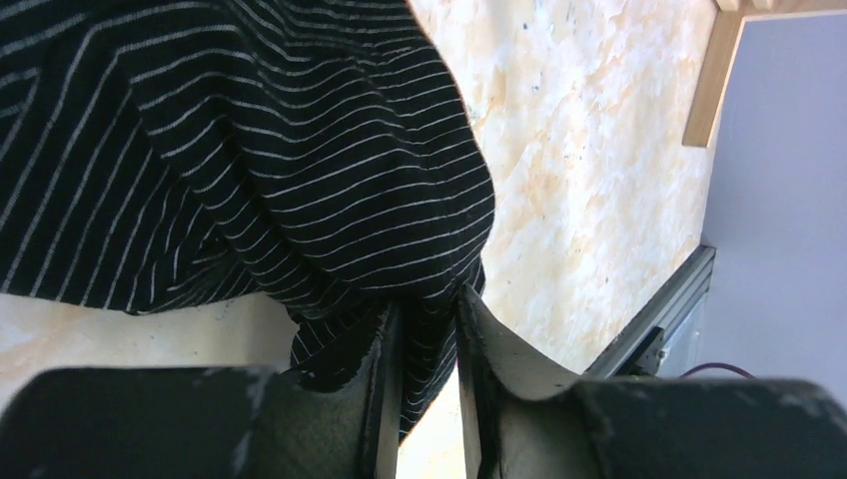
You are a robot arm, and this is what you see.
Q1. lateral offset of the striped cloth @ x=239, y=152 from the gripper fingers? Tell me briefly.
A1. Roughly 5.4 centimetres left.

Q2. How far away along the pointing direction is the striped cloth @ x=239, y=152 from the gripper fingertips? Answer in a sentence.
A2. That'd be 1.5 centimetres.

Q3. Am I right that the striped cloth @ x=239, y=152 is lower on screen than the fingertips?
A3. No.

